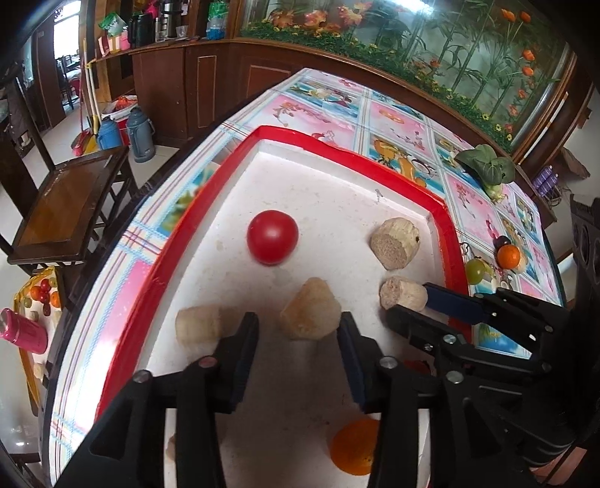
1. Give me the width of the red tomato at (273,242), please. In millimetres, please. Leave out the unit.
31
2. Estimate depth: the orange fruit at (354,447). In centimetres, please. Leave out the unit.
7.9
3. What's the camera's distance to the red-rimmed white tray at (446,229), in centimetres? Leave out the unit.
18.3
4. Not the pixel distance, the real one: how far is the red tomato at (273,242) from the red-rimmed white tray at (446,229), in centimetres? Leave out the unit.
16.4
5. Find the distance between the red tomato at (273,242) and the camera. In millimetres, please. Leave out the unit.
129
